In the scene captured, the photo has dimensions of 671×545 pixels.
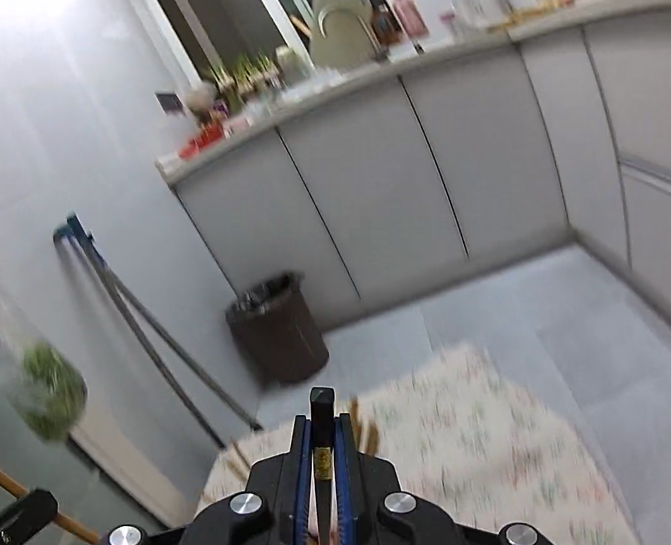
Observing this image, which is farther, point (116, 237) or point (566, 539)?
point (116, 237)

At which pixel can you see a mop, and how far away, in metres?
(128, 301), 0.749 metres

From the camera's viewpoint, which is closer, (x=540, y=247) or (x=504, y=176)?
(x=504, y=176)

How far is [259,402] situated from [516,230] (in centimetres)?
105.7

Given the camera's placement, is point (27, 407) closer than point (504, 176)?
Yes

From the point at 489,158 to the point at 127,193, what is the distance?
1.088 meters

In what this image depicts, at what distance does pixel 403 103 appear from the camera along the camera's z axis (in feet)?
3.581

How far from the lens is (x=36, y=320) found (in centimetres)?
55.7

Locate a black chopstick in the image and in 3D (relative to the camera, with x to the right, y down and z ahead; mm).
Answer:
(322, 421), at (-4, 44, 110)

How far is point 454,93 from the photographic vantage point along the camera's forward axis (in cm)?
106.6

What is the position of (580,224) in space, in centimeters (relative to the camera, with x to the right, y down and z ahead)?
(81.5, -19.0, 111.4)

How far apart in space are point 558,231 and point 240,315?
1123 mm

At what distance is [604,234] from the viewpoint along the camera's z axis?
96.1 centimetres

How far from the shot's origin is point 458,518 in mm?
370

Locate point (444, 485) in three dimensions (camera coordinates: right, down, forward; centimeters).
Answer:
(13.7, 25.7, 41.3)

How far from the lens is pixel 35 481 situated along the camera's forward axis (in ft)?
1.141

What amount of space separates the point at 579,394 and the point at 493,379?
0.370 meters

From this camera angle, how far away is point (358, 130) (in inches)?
44.65

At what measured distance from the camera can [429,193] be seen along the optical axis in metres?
1.204
